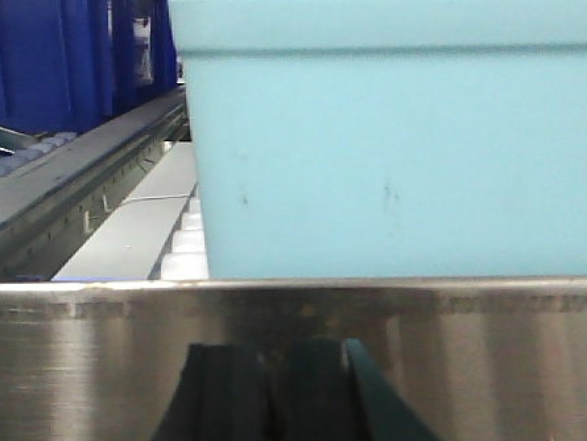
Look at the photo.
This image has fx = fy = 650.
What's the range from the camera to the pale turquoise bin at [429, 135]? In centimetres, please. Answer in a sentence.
The camera is separated from the pale turquoise bin at [429, 135] by 23.3 centimetres.

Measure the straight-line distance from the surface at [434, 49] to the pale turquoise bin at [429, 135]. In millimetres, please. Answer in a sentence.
The segment joining the surface at [434, 49] and the pale turquoise bin at [429, 135] has a length of 30 millimetres.

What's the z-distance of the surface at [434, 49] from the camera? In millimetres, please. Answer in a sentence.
In camera coordinates, the surface at [434, 49] has a depth of 221 millimetres.

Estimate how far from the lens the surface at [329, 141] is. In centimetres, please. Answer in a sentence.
The camera is separated from the surface at [329, 141] by 23.3 centimetres.

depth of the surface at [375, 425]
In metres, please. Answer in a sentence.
The surface at [375, 425] sits 0.086 metres from the camera.

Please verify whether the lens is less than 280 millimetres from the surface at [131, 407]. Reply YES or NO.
YES

